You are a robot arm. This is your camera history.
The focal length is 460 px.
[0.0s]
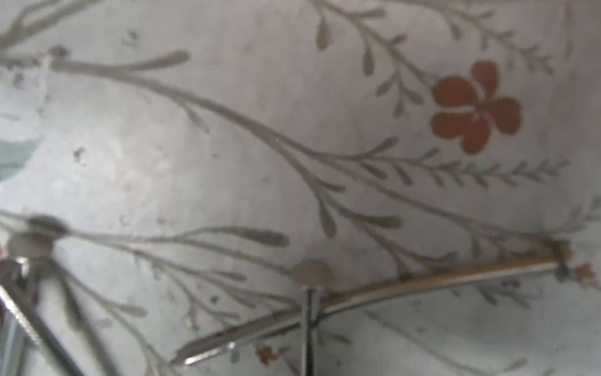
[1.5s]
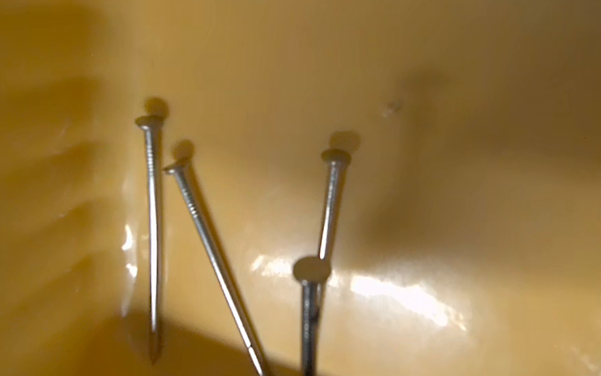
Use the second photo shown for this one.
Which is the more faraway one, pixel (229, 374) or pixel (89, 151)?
pixel (229, 374)
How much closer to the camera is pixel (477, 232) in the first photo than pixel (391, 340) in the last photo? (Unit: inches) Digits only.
1.7
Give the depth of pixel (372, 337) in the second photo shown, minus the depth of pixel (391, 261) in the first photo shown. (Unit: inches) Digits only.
1.6
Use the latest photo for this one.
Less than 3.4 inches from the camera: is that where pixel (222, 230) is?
No
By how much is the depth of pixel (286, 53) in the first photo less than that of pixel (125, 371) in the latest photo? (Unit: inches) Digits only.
2.9
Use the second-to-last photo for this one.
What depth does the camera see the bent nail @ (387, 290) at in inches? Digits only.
3.4
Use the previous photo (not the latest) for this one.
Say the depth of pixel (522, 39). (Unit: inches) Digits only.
2.6
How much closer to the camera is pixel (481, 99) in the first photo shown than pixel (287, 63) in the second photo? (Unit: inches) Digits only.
1.3
